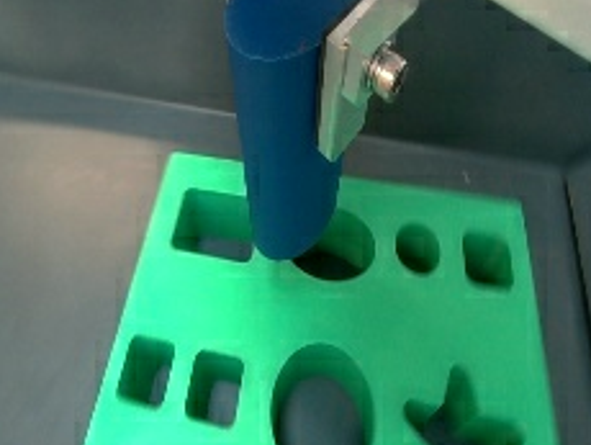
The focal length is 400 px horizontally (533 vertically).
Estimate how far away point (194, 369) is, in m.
0.220
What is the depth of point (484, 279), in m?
0.259
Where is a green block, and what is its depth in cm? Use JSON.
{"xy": [425, 309], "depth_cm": 22.4}
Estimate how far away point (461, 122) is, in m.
0.314
